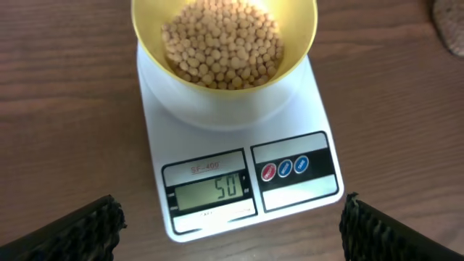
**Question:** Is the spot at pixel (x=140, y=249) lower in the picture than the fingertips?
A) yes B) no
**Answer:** A) yes

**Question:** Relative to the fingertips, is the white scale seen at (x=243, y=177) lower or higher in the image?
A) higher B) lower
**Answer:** A) higher

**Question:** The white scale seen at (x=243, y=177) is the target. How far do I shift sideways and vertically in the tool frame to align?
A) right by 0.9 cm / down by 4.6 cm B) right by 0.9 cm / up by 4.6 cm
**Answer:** A) right by 0.9 cm / down by 4.6 cm

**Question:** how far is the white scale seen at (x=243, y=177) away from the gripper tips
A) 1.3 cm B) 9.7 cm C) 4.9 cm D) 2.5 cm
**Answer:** B) 9.7 cm

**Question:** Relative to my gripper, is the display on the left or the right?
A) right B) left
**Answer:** B) left

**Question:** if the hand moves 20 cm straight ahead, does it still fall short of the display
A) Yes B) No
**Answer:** B) No

